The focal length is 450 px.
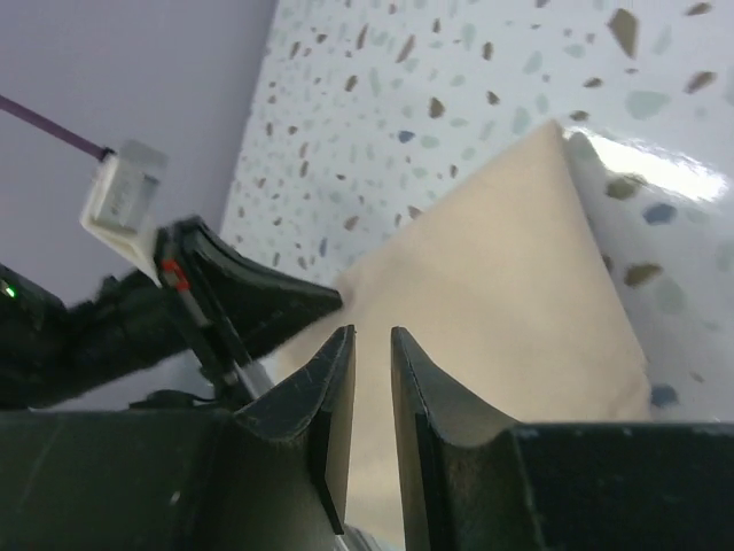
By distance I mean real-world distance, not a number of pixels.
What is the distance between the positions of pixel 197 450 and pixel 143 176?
0.24 meters

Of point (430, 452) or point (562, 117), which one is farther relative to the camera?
point (562, 117)

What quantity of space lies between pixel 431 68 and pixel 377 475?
325mm

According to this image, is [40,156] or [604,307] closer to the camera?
[604,307]

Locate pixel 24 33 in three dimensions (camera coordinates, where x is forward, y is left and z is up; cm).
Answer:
(50.4, 39.7, 28.1)

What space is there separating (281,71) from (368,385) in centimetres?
43.7

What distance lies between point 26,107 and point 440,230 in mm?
545

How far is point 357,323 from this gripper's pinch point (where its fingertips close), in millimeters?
196

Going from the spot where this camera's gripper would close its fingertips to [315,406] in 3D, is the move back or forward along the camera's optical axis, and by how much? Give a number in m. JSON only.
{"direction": "back", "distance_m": 0.068}

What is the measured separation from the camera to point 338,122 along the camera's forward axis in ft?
1.56

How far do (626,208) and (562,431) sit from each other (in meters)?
0.27

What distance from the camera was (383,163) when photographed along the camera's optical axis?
42.0 centimetres

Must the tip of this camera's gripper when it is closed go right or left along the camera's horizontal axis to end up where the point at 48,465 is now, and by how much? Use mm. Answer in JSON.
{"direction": "left", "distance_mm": 22}

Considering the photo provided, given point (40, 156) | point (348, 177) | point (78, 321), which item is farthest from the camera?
point (40, 156)

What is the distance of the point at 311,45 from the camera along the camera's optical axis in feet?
1.72

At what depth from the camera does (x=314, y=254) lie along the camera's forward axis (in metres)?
0.50

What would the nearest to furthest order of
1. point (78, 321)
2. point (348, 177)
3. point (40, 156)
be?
1. point (78, 321)
2. point (348, 177)
3. point (40, 156)

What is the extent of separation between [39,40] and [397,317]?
0.54 meters

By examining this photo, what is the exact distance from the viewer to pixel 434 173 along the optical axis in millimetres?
373

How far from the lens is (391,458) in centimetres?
30.9

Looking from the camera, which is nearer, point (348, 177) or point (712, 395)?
point (712, 395)

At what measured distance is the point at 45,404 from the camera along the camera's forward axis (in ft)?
0.91

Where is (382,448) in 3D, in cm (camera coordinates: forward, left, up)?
(31.6, -0.4, -11.6)

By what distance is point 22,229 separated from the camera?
59.5 cm

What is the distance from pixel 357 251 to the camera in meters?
0.45

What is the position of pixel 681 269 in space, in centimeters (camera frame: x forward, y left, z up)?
(23.8, -16.3, 0.7)

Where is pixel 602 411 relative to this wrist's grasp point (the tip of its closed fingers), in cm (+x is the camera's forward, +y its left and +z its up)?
(7.3, -11.4, -4.6)
